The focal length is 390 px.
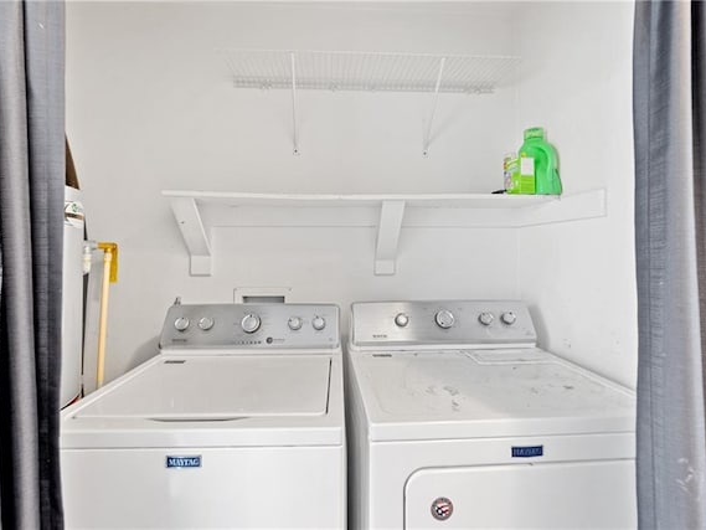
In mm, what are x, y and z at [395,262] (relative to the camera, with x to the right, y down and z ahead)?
(206, -12, 1909)

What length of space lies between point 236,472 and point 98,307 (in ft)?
3.60

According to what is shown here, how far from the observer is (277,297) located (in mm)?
1867

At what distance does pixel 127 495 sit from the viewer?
2.80 ft

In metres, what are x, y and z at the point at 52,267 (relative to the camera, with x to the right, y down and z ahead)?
(-0.57, 0.00, 0.72)

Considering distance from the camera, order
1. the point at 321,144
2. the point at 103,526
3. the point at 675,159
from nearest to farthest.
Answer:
the point at 675,159, the point at 103,526, the point at 321,144

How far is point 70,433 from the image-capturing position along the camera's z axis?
0.85m

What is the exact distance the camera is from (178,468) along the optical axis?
2.83 ft

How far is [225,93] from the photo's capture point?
1873mm

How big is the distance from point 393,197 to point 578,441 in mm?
1025

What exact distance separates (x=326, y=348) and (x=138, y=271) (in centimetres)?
100

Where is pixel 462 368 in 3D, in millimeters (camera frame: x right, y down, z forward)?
(379, 359, 1359)

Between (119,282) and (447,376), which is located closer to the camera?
(447,376)

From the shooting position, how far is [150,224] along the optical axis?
1.83 meters

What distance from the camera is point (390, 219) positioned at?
67.3 inches

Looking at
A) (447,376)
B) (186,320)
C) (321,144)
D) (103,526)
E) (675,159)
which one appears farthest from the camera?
(321,144)

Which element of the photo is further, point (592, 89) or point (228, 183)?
point (228, 183)

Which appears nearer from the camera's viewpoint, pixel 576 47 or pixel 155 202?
pixel 576 47

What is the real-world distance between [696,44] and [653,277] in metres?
0.44

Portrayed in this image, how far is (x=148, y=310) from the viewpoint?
1823 mm

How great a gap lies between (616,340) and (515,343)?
41 cm

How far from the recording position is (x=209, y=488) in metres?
0.87

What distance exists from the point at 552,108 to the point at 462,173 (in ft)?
1.54
